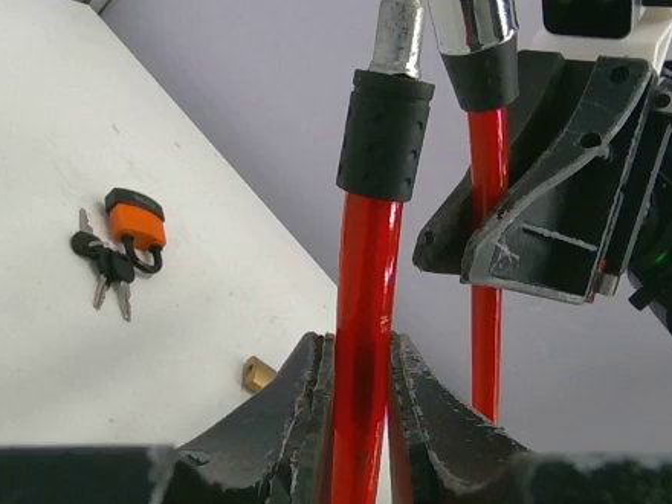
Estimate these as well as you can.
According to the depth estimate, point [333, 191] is 75.9 cm from the camera.
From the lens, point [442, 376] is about 76.5 cm away.
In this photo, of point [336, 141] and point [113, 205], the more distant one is point [336, 141].
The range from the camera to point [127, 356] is 39.2 cm.
